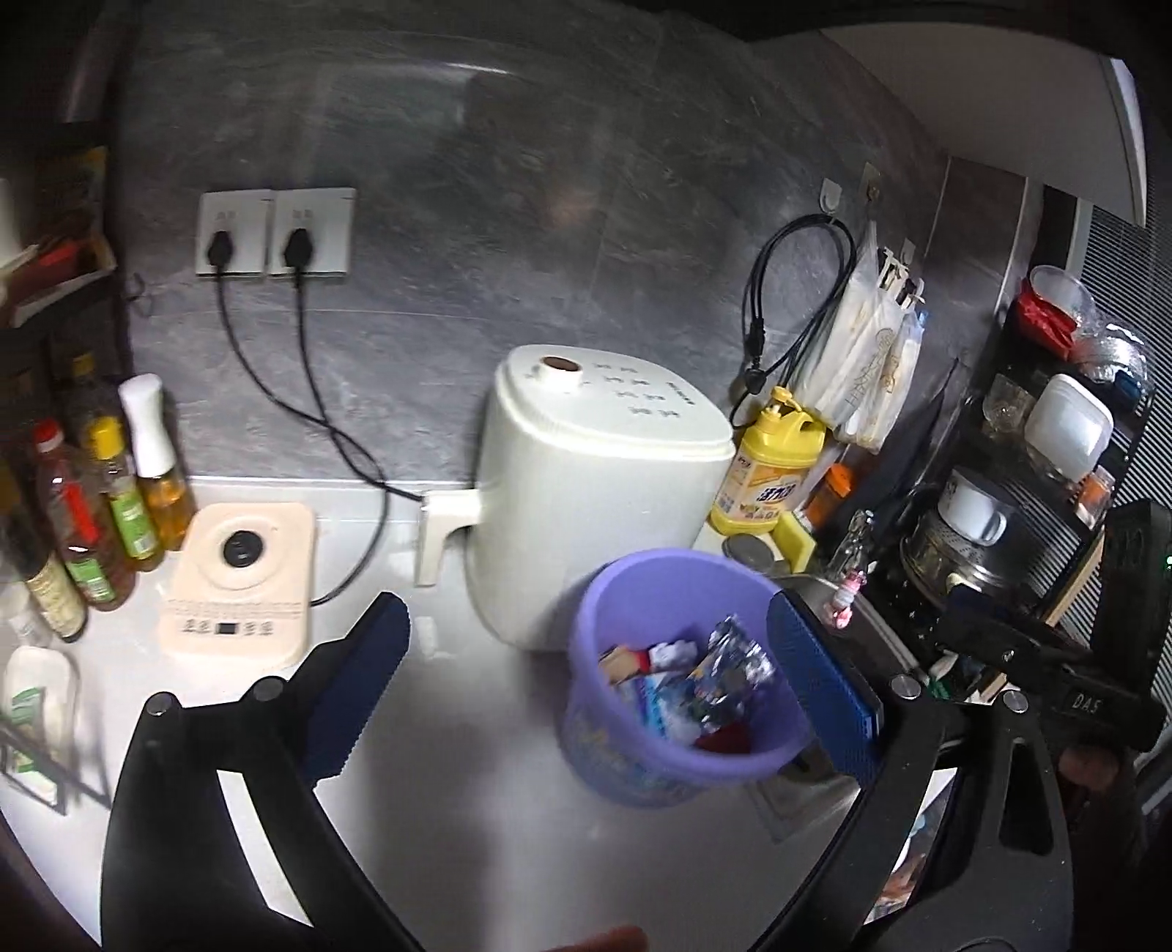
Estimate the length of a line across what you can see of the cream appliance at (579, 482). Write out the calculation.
True size: about 31.4 cm
Endpoints: (495, 632), (648, 362)
Size in pixels = sqrt((648 - 495)^2 + (632 - 362)^2) = 310 px
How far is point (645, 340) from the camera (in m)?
0.524
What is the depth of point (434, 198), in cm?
35.7
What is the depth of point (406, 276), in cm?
39.4
